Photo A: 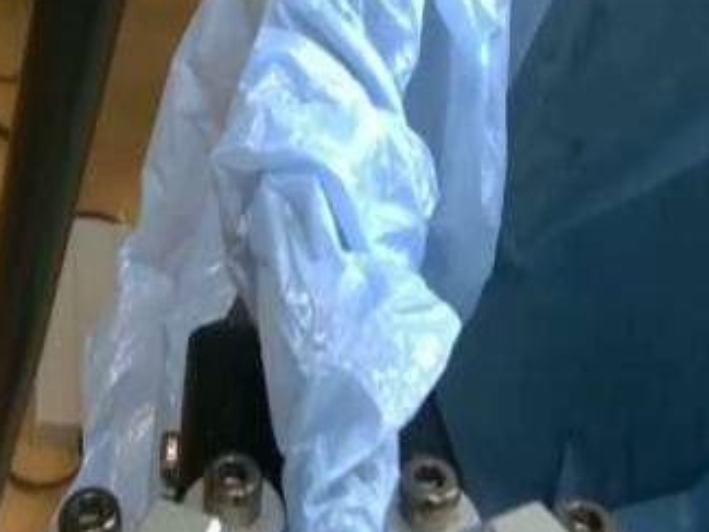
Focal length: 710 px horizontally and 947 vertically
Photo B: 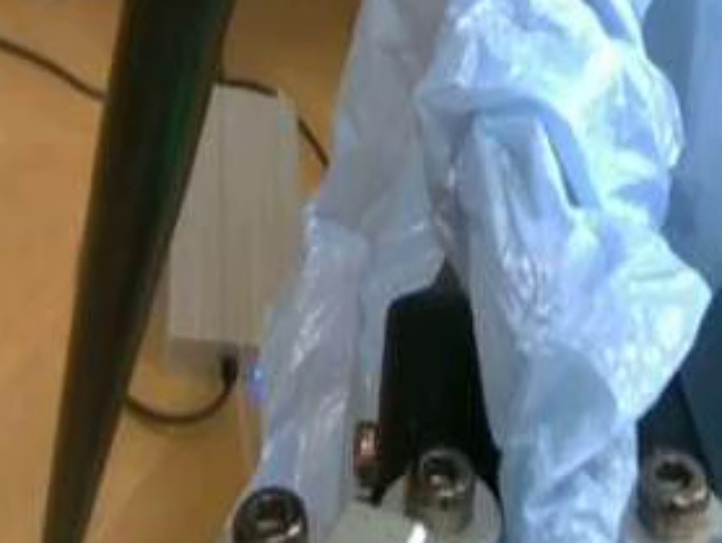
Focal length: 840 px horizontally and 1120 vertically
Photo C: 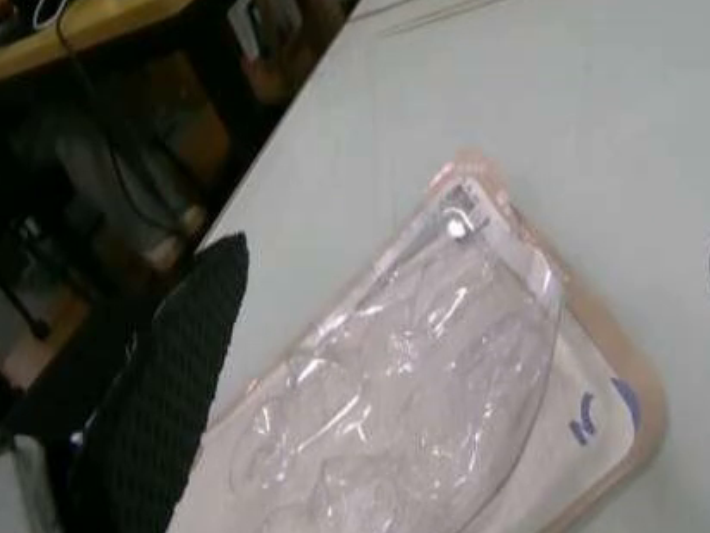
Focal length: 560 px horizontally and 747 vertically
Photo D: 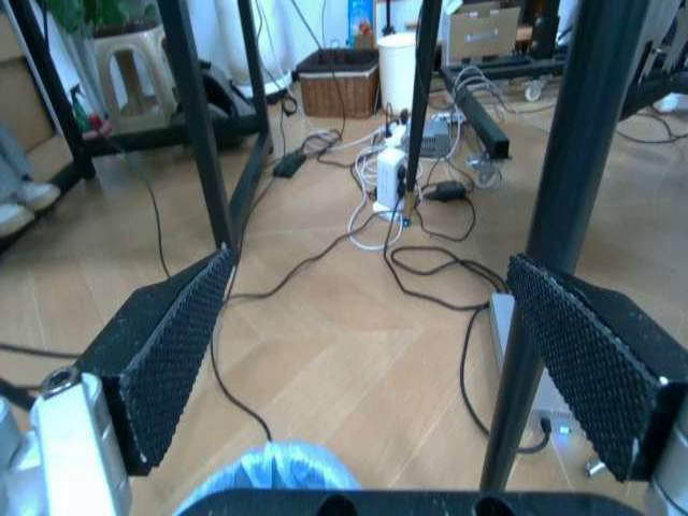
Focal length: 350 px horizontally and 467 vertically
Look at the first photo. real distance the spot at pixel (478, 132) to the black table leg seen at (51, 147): 31.0cm
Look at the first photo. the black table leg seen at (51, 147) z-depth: 37.2cm
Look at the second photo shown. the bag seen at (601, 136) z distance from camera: 10.2cm
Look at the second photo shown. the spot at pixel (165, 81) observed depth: 38.4cm
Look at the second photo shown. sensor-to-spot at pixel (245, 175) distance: 89.2cm
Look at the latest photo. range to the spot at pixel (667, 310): 80.8cm
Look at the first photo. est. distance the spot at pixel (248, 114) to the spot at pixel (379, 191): 2.1cm
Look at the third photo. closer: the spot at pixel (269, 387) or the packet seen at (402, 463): The packet seen at (402, 463)
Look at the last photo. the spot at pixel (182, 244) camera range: 119.7cm
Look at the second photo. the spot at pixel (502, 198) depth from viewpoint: 10.0cm
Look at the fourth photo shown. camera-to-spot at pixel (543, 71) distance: 170.3cm
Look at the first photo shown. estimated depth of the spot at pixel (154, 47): 126.4cm
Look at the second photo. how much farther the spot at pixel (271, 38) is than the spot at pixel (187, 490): 29.1cm
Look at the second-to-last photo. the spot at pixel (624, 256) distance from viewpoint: 16.8cm
